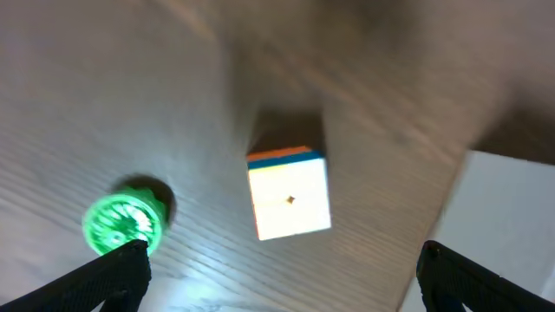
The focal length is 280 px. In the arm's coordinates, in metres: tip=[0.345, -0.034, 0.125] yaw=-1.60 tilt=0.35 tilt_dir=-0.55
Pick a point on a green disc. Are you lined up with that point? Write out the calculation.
Green disc: pixel (124, 217)
Spot straight below the gripper: (253, 188)
Error right in the picture: about -0.087 m
Error up in the picture: about -0.026 m
Picture right, in the arm's axes = (cos(yaw), sin(yaw)) = (cos(-1.60), sin(-1.60)) = (-0.029, -1.000)
Picture up, in the arm's axes = (-sin(yaw), cos(yaw)) = (1.000, -0.029)
Move = error right * picture right + error up * picture up = -0.087 * (-0.029, -1.000) + (-0.026) * (1.000, -0.029) = (-0.023, 0.088) m
Goal = tip + move = (0.345, -0.034) + (-0.023, 0.088) = (0.322, 0.054) m
Length of the move = sqrt((-0.023)^2 + 0.088^2) = 0.091 m
Lined up (within 0.02 m)? 0.091 >= 0.02, so no
